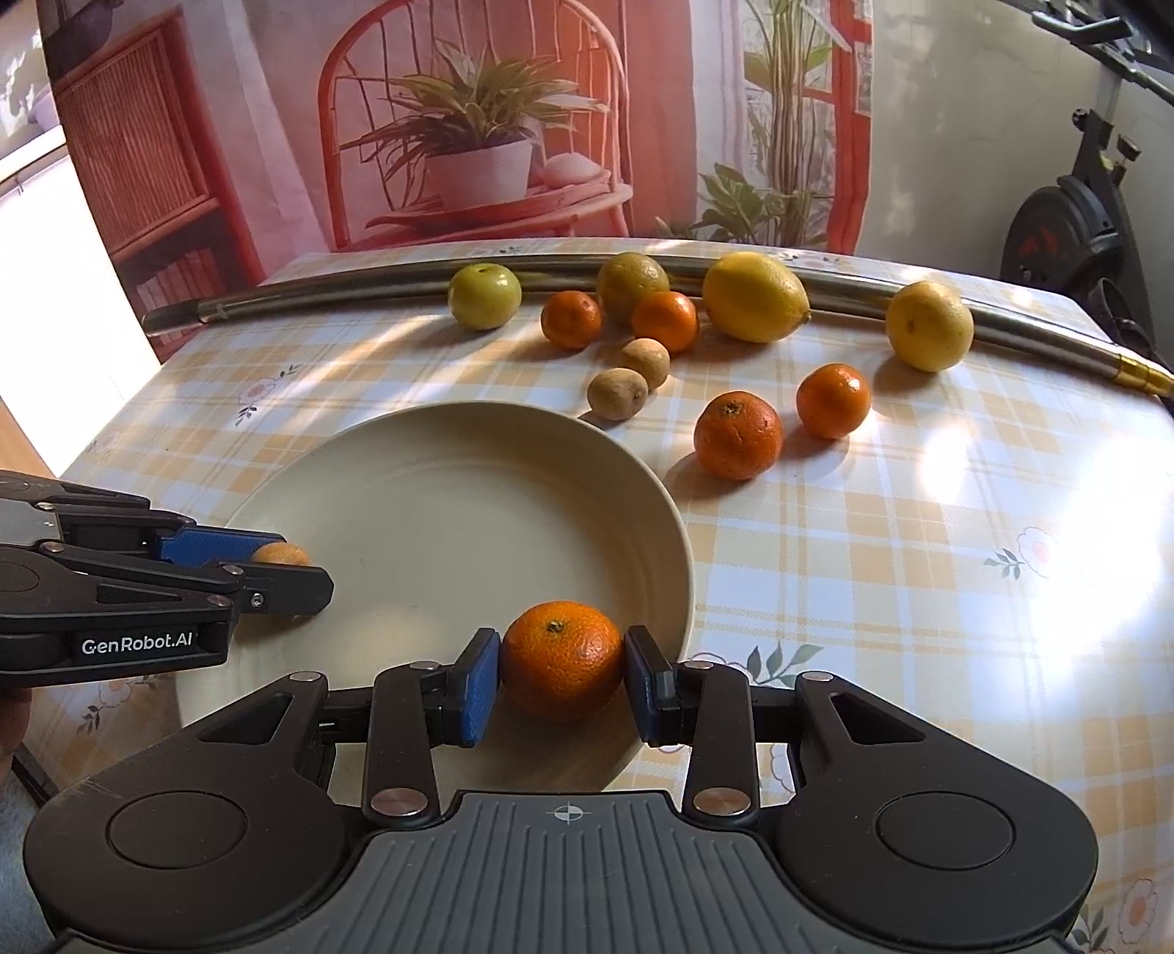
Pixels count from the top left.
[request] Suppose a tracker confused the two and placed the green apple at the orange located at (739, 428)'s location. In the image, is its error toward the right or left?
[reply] right
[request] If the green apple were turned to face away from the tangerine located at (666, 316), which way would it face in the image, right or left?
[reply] left
